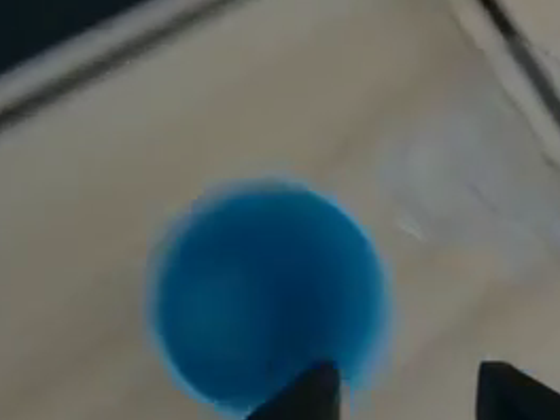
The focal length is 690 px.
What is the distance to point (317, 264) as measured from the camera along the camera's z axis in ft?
0.775

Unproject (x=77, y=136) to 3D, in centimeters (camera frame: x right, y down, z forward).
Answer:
(-8.9, -3.1, 32.0)

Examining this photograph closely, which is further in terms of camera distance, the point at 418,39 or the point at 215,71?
the point at 418,39

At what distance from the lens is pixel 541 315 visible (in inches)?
20.33

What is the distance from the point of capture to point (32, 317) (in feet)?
0.986

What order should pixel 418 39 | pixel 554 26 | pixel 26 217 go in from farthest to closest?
pixel 554 26 > pixel 418 39 > pixel 26 217

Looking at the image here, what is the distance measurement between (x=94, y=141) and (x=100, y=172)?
15mm

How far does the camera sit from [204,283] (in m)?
0.230

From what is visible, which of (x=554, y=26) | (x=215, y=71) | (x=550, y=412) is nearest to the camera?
(x=550, y=412)

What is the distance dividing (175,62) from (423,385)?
0.288m

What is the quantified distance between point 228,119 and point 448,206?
0.120 metres

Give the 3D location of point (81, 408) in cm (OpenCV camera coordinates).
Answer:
(-8.4, 8.5, 29.7)

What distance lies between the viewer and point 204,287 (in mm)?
230

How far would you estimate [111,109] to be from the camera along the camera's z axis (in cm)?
32.6

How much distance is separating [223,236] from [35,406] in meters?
0.128

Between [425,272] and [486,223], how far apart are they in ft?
0.500

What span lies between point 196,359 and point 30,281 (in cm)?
11.5

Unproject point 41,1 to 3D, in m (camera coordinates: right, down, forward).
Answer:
(-0.265, -0.232, 0.832)

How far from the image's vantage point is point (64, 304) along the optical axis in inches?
11.98

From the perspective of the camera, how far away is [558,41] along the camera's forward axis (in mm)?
572

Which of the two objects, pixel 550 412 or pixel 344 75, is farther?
pixel 344 75

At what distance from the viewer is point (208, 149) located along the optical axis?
331 millimetres
